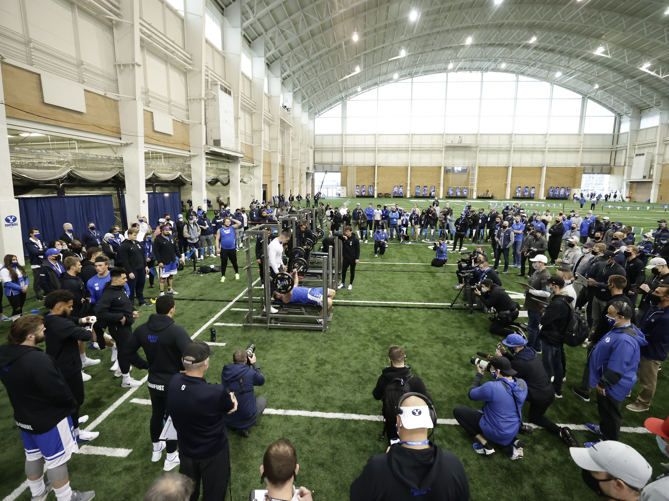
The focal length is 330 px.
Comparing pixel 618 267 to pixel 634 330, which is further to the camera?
pixel 618 267

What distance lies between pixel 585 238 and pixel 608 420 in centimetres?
1506

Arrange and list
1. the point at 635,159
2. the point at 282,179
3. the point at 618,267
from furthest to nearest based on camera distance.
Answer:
the point at 635,159 → the point at 282,179 → the point at 618,267

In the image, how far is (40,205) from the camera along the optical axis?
46.2ft

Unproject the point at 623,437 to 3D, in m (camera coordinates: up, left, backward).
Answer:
(-2.52, -3.88, -4.41)

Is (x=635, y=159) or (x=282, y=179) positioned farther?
(x=635, y=159)

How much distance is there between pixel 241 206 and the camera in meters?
25.5

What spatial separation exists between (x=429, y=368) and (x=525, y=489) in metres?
2.46

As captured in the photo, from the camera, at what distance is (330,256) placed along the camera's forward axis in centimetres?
777

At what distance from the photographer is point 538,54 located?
39.9 meters

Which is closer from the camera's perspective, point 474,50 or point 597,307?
point 597,307

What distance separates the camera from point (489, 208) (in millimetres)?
33458

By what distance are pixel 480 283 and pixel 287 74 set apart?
103 ft

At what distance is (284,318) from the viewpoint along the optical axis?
813 centimetres

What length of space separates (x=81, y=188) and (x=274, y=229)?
594 inches

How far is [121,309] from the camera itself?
15.8 ft

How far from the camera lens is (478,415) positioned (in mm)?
4224

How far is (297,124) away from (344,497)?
41.1 metres

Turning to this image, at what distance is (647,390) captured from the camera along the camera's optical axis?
4.88m

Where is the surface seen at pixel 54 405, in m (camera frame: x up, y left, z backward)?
(-1.45, 2.62, -3.02)

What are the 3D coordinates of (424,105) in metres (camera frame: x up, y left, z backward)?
(20.89, -12.97, -46.91)

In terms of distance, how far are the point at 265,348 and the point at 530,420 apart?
15.2ft

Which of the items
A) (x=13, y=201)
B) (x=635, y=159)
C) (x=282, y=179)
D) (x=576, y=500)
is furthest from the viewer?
(x=635, y=159)
